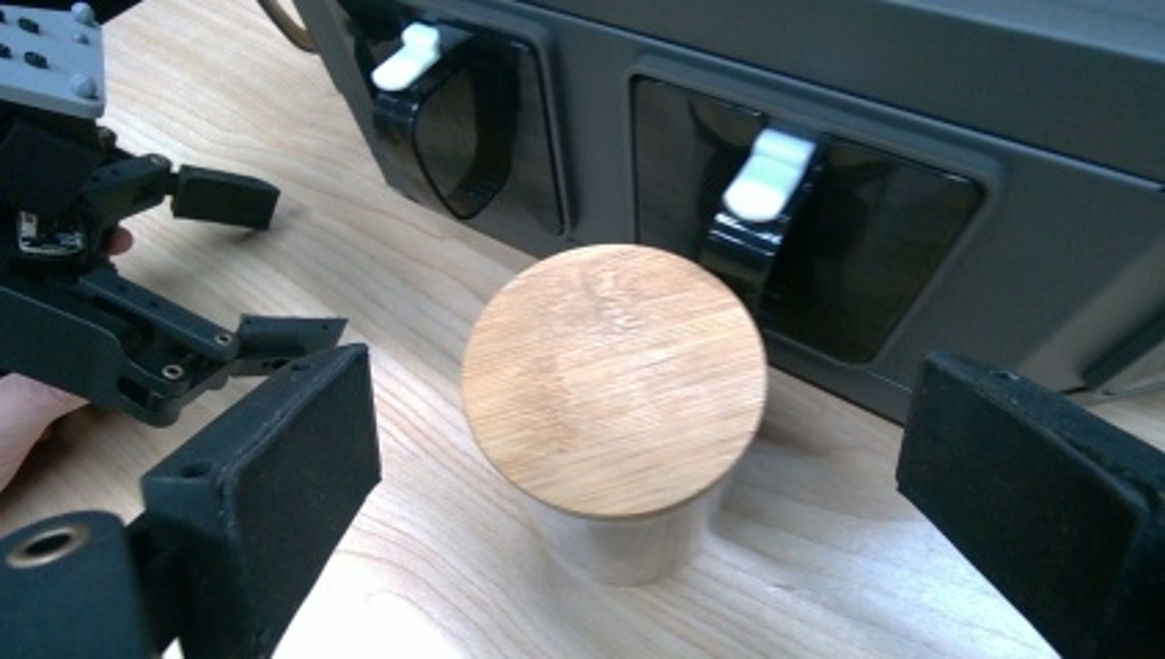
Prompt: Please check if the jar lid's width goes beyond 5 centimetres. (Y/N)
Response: Y

